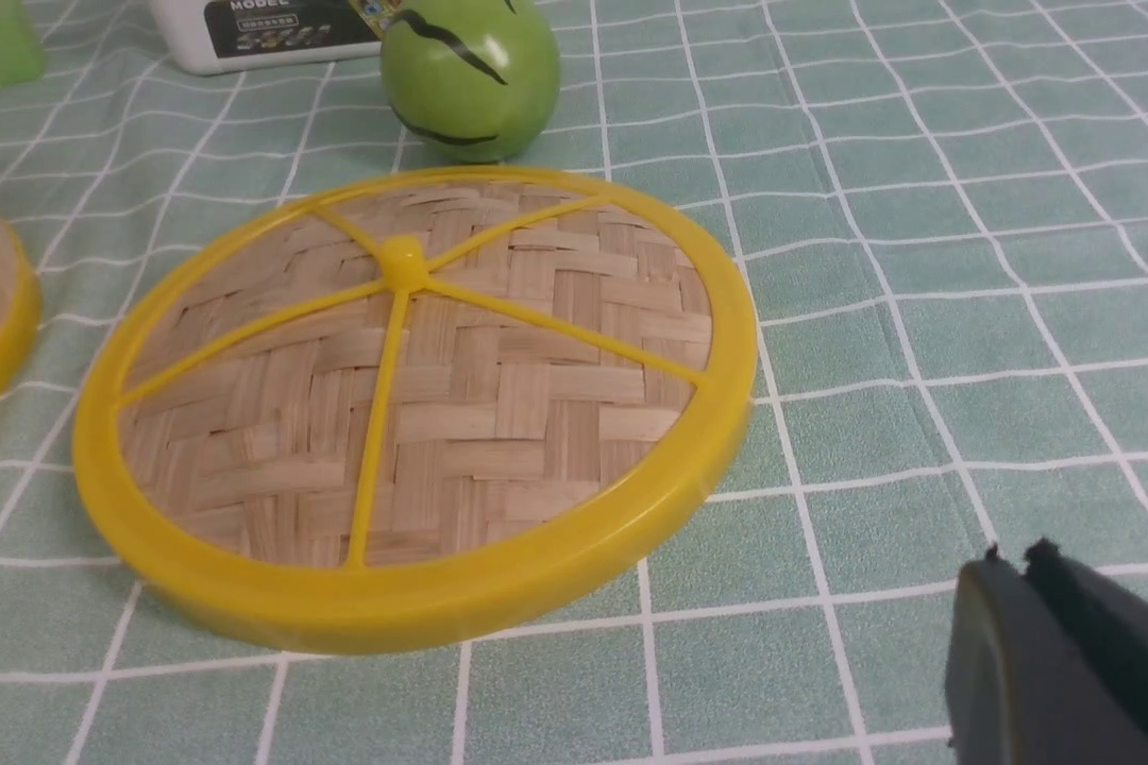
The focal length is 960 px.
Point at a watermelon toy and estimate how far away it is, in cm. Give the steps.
Location: (468, 49)
Endpoints: (382, 81), (559, 81)
Apparent span = 559 - 382 = 177 px
Physical span ≈ 7.5 cm
Depth = focal length * physical span / apparent span = 960 * 7.5 / 177 = 40.7 cm
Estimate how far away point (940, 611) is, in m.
0.254
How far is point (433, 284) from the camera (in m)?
0.311
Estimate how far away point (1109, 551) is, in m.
0.263
